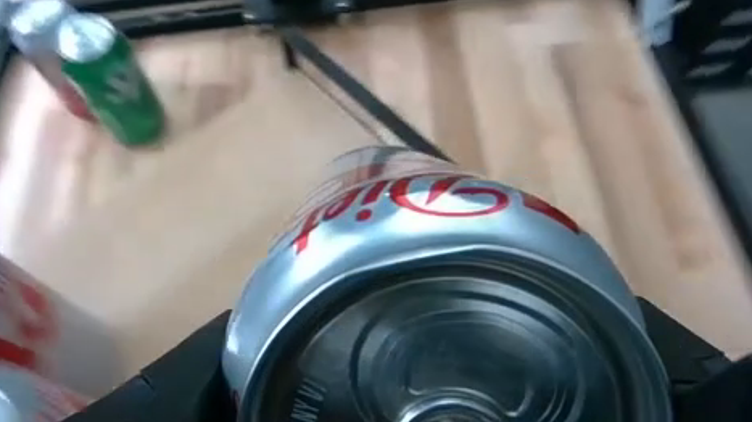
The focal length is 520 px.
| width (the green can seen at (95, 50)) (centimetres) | 5.9 |
